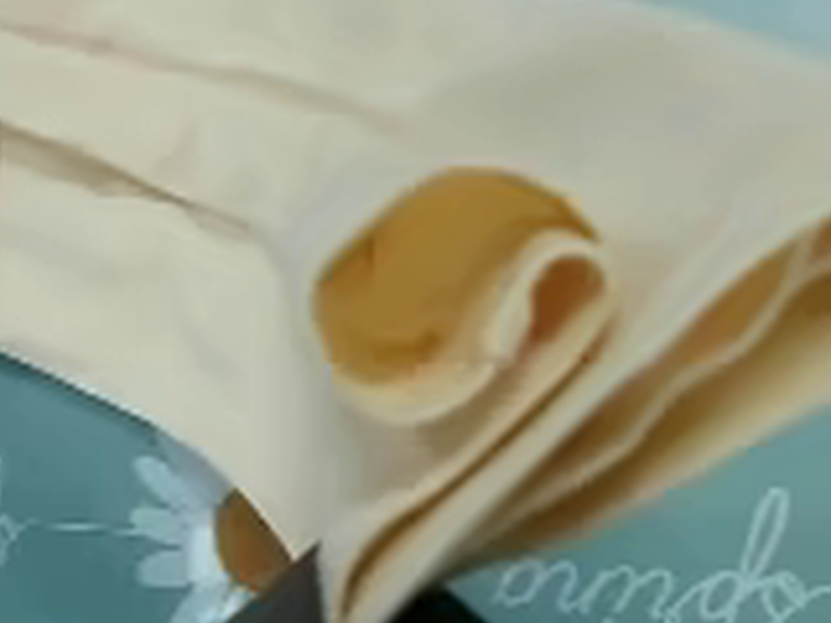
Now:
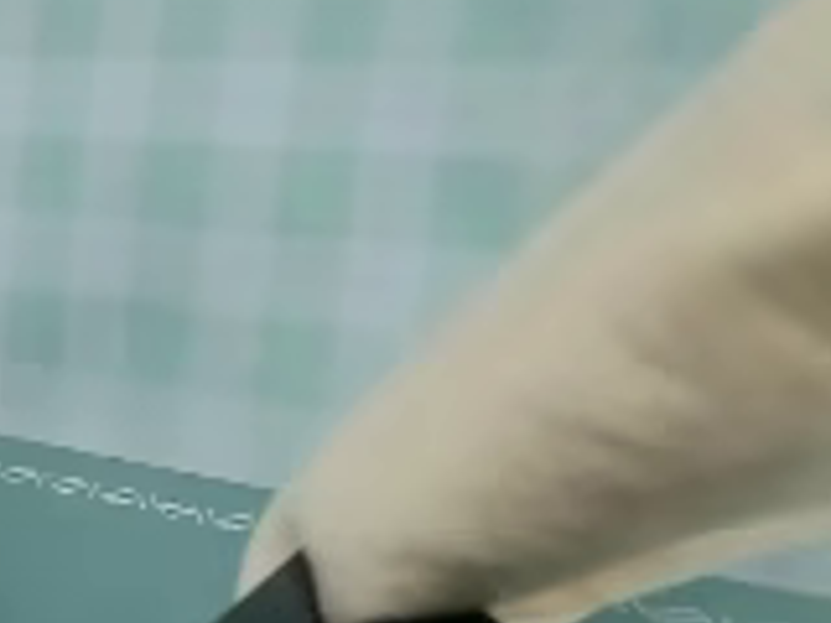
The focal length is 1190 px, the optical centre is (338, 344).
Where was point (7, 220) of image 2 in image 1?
out of view
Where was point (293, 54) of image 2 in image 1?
out of view
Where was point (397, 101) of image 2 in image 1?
out of view
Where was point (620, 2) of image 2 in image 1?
out of view
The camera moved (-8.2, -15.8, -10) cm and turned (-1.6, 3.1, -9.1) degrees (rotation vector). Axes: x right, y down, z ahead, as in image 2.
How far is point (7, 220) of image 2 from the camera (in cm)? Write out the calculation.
In image 1: out of view, so can't triangulate
Depth ≈ 62.7 cm
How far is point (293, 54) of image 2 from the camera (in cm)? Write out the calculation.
In image 1: out of view, so can't triangulate
Depth ≈ 53.5 cm
